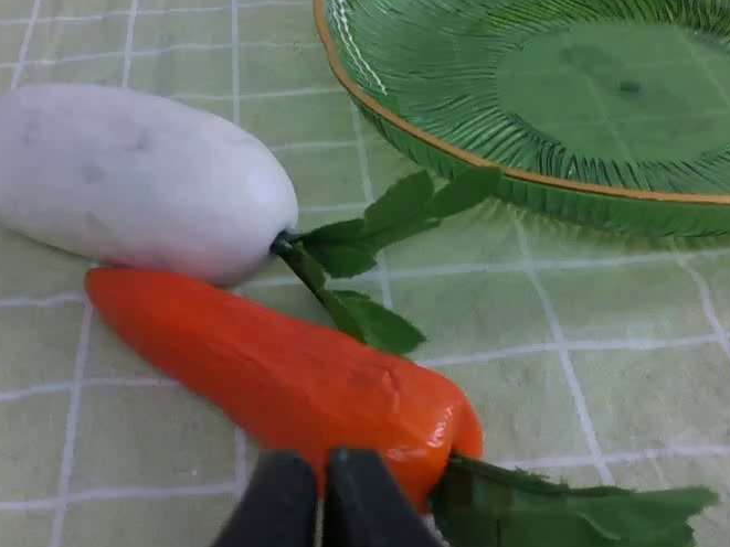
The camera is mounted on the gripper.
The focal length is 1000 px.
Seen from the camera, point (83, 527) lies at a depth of 25.1 cm.
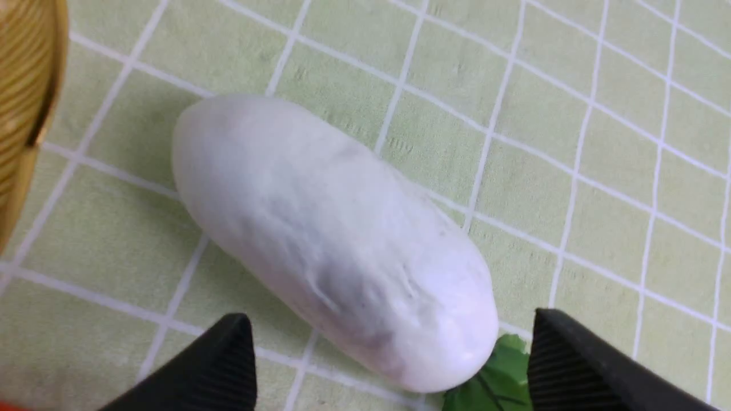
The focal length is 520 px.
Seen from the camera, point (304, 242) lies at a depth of 14.4 cm.
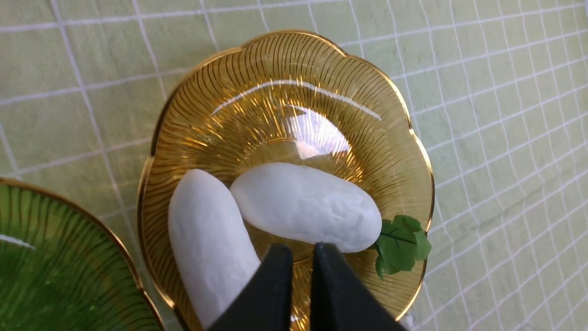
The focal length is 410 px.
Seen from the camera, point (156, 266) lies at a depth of 24.5 cm.
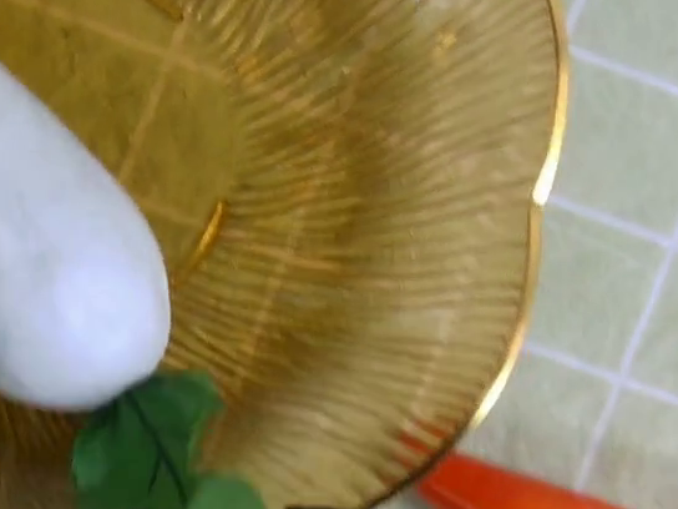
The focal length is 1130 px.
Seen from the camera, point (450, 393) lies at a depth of 27.3 cm.
